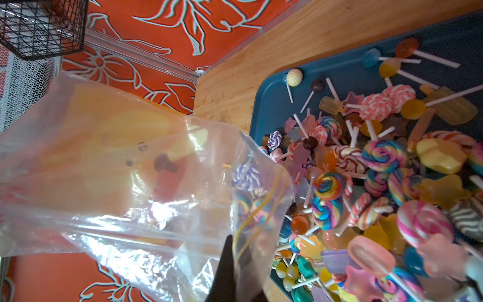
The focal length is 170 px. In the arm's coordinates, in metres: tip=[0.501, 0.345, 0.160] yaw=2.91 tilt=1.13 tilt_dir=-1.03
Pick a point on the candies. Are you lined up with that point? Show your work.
Candies: pixel (379, 170)
Where the gripper would land if it went straight down: (316, 228)
Gap right in the picture ≈ 0.043 m
Gap up in the picture ≈ 0.042 m
Picture right, in the arm's axes = (cos(yaw), sin(yaw)) = (cos(2.91), sin(2.91)) = (-0.973, 0.230)
Picture up, in the arm's axes = (-sin(yaw), cos(yaw)) = (-0.230, -0.973)
Move = gap right × picture right + gap up × picture up = 0.043 × (-0.973, 0.230) + 0.042 × (-0.230, -0.973) = (-0.051, -0.031) m
Target = tip + move = (0.501, 0.345) + (-0.051, -0.031) = (0.450, 0.314) m
Length of the move = √((-0.051)² + (-0.031)²) = 0.060 m
Lined up (within 0.02 m)? 0.060 ≥ 0.02, so no
